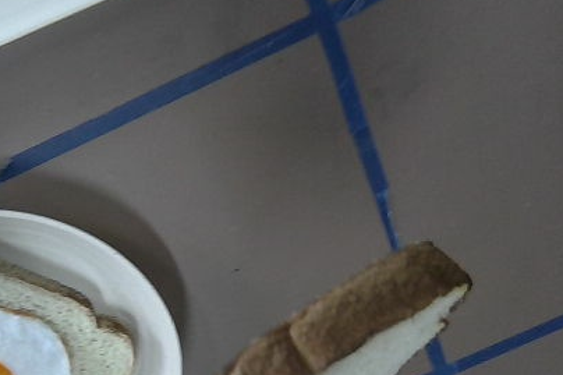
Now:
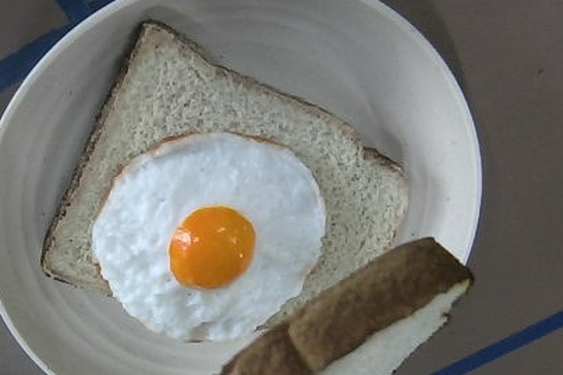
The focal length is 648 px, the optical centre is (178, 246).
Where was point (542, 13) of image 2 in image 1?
[234, 231]
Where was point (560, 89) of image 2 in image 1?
[256, 281]
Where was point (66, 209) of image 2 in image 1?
out of view
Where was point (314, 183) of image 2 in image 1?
[60, 343]
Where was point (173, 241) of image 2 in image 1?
out of view
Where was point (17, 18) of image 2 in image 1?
out of view
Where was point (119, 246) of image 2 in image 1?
out of view
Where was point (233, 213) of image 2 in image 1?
out of view
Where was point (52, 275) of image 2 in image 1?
out of view
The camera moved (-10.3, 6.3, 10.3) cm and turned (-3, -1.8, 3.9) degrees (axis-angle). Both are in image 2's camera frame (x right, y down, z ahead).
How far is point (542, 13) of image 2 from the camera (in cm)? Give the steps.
Match in image 1: (234, 231)
Lens distortion: small
Without the rotation = (234, 231) rotated by (3, 1.8, -3.9) degrees = (252, 192)
Shift in x = 252 - 542 = -290 px
Pixels from centre = 252 - 178 = 74 px
Depth = (focal length * move right - pixels from centre * move ahead) / shift = (648 * (-10.3) - 74 * 10.3) / (-290) = (-6674.4 - 762.2) / (-290) = -7436.6 / (-290) = 25.6 cm
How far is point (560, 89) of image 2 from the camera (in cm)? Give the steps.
Match in image 1: (256, 281)
Lens distortion: small
Without the rotation = (256, 281) rotated by (3, 1.8, -3.9) degrees = (278, 241)
Shift in x = 278 - 560 = -282 px
Pixels from centre = 278 - 178 = 100 px
Depth = (focal length * move right - pixels from centre * move ahead) / shift = (648 * (-10.3) - 100 * 10.3) / (-282) = (-6674.4 - 1030) / (-282) = -7704.4 / (-282) = 27.3 cm
